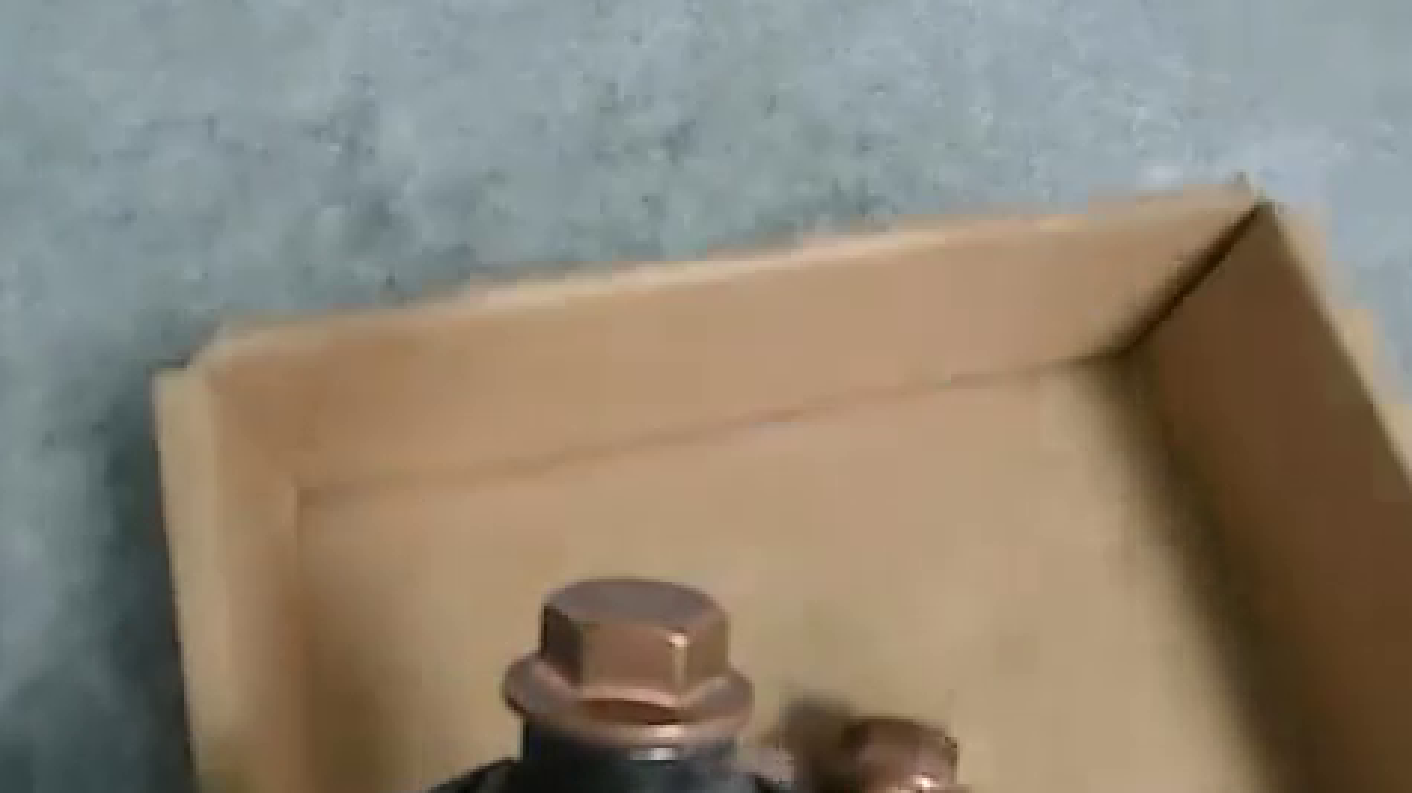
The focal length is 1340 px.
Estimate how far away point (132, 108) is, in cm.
22.9
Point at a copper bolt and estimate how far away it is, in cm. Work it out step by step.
Pixel: (631, 672)
Endpoints: (512, 665), (729, 665)
Apparent span = 729 - 512 = 217 px
Actual span ~ 2.0 cm
Distance from the camera = focal length * actual span / apparent span = 1340 * 2.0 / 217 = 12.4 cm
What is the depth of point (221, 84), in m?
0.234
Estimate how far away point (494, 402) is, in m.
0.194
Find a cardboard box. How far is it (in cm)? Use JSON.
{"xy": [1080, 488], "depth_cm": 21.7}
